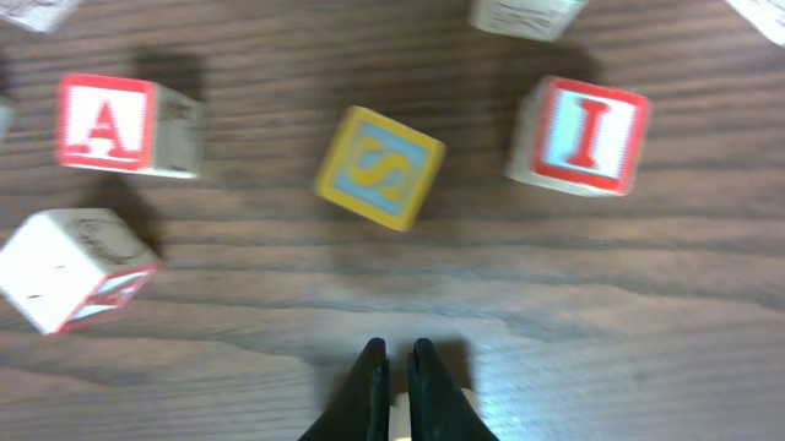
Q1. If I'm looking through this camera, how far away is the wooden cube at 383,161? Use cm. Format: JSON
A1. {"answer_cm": 12.0}

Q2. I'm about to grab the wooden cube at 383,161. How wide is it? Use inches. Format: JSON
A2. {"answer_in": 1.3}

